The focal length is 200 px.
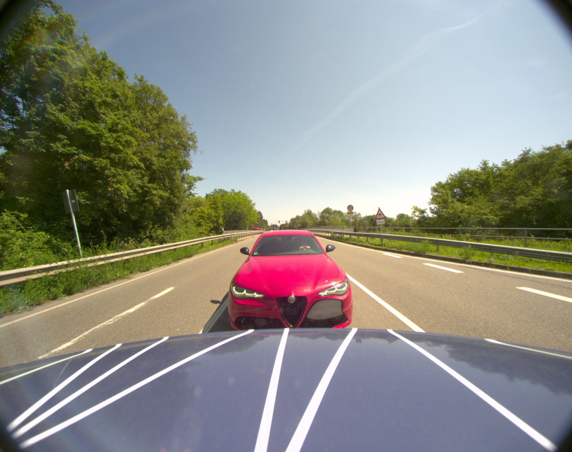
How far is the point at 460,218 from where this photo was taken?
2134 cm

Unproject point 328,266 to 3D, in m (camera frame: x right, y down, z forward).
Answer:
(0.82, 0.76, 3.99)

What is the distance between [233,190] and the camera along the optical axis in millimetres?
72098

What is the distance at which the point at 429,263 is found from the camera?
8.26 m

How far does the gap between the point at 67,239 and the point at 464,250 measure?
16.0m

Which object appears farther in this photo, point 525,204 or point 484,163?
point 484,163

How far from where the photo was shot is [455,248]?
8.72m

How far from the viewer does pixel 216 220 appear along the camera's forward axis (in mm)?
58959

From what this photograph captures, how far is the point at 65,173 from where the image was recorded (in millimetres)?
7799

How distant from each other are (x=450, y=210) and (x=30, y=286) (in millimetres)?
29757

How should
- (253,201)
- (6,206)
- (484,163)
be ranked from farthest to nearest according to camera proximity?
(253,201) > (484,163) > (6,206)

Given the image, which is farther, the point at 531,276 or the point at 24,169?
the point at 24,169

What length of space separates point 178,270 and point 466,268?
11.1 m

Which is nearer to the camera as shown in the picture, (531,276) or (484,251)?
(531,276)

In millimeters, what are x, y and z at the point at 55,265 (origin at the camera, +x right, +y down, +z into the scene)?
(-5740, 931, 4979)

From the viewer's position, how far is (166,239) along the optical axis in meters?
14.4

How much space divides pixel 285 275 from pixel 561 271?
27.7 feet

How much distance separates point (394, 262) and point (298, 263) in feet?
22.2

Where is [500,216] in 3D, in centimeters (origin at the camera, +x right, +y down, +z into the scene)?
(2163, -118, 2039)

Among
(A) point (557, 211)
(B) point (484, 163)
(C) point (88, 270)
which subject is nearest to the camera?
(C) point (88, 270)

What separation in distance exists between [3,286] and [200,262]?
625 centimetres

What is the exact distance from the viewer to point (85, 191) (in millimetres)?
8979

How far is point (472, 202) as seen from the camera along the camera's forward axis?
23.9 m
